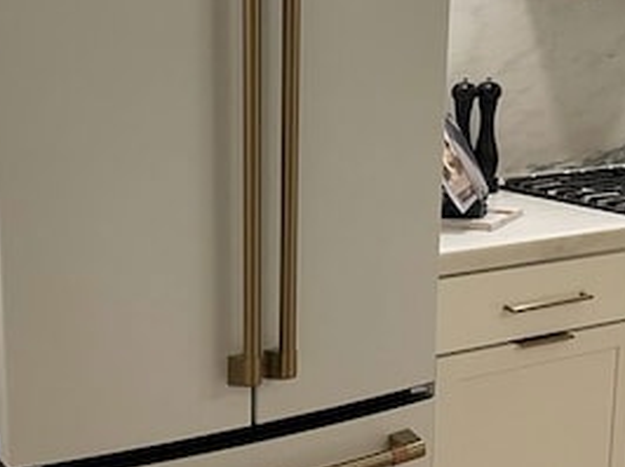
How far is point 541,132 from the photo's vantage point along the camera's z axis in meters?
3.06

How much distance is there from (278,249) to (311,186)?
0.37ft

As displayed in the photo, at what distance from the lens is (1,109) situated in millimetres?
1554

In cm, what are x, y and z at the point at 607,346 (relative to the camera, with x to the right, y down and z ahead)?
(62, 24, 251)

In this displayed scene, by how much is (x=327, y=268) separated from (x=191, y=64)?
40cm

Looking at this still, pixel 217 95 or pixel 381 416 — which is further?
pixel 381 416

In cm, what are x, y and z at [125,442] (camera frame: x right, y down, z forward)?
(-27, 31, 174)

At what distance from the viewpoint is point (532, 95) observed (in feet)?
9.88

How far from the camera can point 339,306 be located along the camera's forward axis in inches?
75.0

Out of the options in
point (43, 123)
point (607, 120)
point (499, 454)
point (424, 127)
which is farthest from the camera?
point (607, 120)

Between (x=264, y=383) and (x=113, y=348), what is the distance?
266mm

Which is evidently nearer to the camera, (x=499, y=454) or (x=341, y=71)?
(x=341, y=71)

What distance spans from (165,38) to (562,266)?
42.4 inches

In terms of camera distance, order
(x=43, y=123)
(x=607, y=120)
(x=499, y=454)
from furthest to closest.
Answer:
(x=607, y=120) > (x=499, y=454) > (x=43, y=123)

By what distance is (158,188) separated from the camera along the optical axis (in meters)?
1.69

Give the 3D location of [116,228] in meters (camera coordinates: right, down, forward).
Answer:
(-0.28, -0.01, 1.67)

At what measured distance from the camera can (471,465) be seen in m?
2.36

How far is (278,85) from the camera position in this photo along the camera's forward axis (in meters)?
1.75

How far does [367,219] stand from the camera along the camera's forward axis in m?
1.91

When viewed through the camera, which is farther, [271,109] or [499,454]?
[499,454]

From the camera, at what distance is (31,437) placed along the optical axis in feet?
5.47

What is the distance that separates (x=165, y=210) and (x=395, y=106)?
43cm

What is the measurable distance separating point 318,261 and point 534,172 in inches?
52.8
